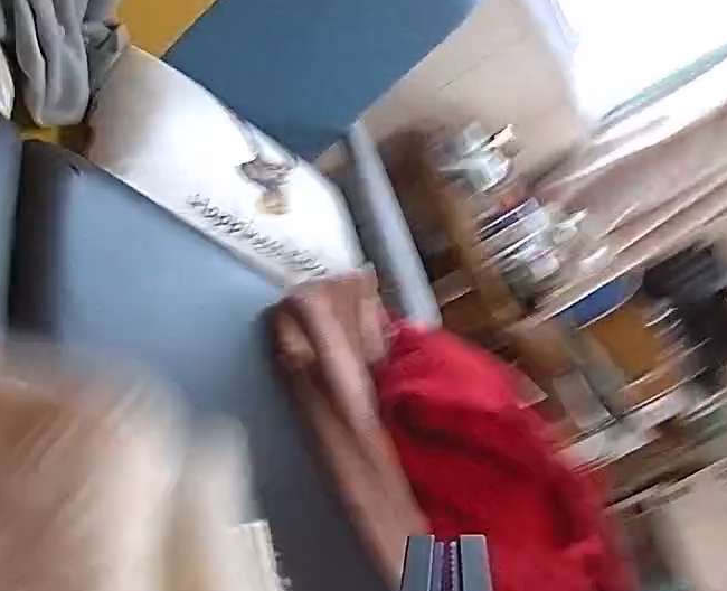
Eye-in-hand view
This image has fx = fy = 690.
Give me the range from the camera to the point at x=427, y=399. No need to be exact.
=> Approximately 57 cm.
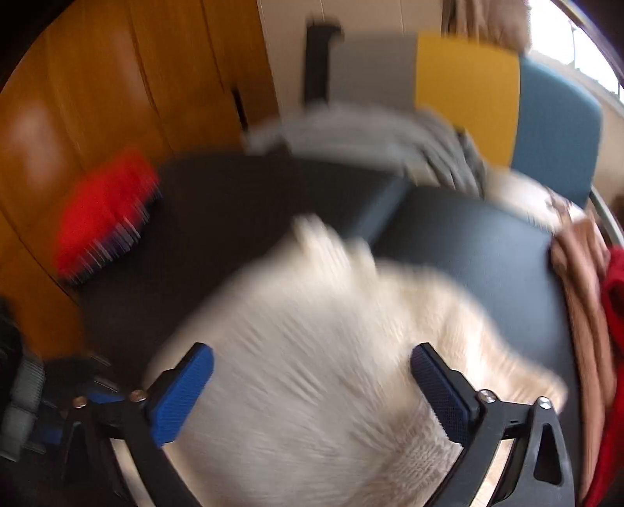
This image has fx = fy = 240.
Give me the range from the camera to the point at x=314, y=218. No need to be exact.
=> Approximately 31 cm.
